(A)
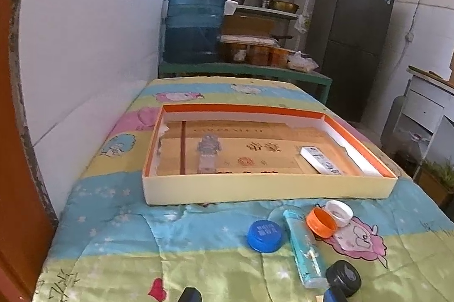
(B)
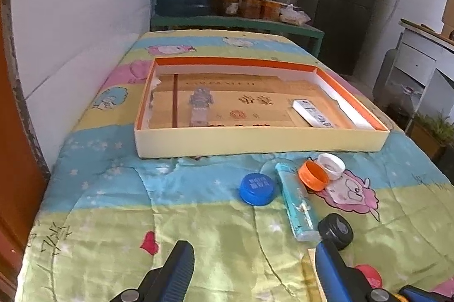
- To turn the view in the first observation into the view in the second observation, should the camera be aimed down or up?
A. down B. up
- A
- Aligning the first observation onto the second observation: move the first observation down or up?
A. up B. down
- A
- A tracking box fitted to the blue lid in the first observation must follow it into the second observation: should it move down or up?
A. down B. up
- B
